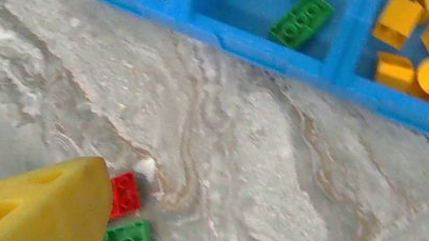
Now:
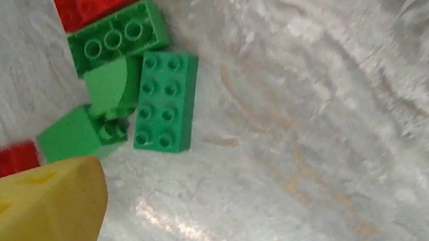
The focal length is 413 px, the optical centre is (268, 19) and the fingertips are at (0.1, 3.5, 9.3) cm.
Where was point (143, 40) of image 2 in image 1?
out of view
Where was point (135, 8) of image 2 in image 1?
[132, 226]
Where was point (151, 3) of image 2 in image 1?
[144, 219]
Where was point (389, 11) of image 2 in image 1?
out of view
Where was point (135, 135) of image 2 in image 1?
out of view
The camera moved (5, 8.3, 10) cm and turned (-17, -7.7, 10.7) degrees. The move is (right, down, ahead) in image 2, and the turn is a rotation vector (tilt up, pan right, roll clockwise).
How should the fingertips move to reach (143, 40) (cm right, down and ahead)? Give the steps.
Same point in image 1: out of view, so can't triangulate
Depth by eye ≈ 27.8 cm
Right of the camera = (x − centre x) × depth ÷ focal length = (143 − 268) × 27.8 ÷ 413 = -8.4 cm
Down from the camera = (y − centre y) × depth ÷ focal length = (40 − 19) × 27.8 ÷ 413 = 1.4 cm
Offset = (right, down, depth) − fingertips = (-8.4, 1.4, 27.8) − (0.1, 3.5, 9.3) = (-8.5, -2.1, 18.5) cm
If I closed now, would that point be between the fingertips? no
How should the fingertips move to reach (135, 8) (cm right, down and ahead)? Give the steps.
Same point in image 1: (132, 226)
Lens distortion: small
With the camera's turn undone = (132, 226) rotated by (17, 7.7, -10.7) degrees = (226, 100)
Shift in y = 100 − 8 = 92 px
Pixels from centre = 100 − 19 = 81 px
Depth = (focal length × move down − pixels from centre × move ahead) ÷ shift = (413 × 8.3 − 81 × 10) ÷ 92 = (3427.9 − 810) ÷ 92 = 2617.9 ÷ 92 = 28.5 cm
Right of the camera = (x − centre x) × depth ÷ focal length = (135 − 268) × 28.5 ÷ 413 = -9.2 cm
Down from the camera = (y − centre y) × depth ÷ focal length = (8 − 19) × 28.5 ÷ 413 = -0.8 cm
Offset = (right, down, depth) − fingertips = (-9.2, -0.8, 28.5) − (0.1, 3.5, 9.3) = (-9.3, -4.3, 19.2) cm
If I closed now, would that point be between the fingertips? no
